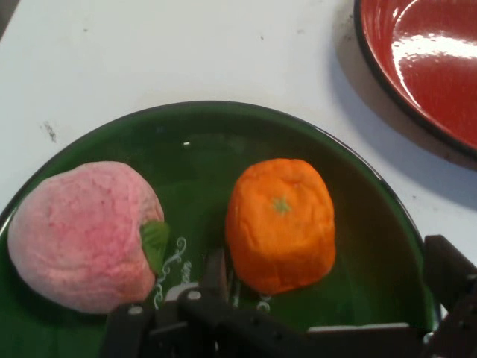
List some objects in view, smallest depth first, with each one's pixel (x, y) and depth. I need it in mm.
1. orange toy mandarin: [280, 229], 211 mm
2. green plate: [193, 155], 274 mm
3. red bowl: [423, 53], 327 mm

